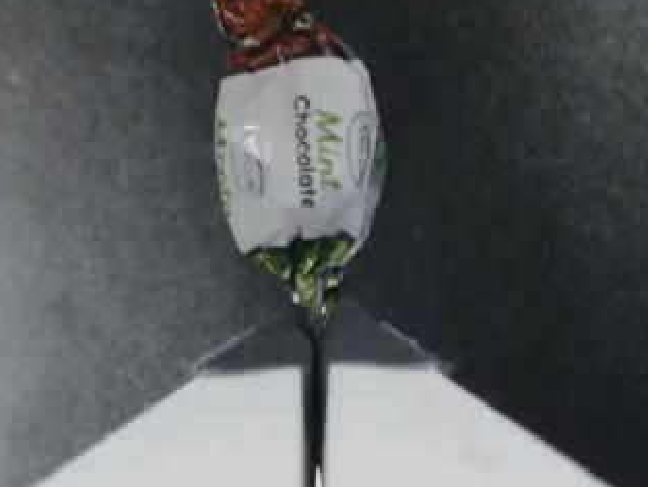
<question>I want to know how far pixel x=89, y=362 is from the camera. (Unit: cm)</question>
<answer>33.3</answer>
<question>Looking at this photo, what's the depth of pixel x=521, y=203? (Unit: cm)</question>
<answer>33.7</answer>
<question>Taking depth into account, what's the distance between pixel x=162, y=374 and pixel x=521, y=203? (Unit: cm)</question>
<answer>10.1</answer>
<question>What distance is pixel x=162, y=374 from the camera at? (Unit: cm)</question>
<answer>33.2</answer>
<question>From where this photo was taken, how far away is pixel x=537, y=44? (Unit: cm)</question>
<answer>34.5</answer>
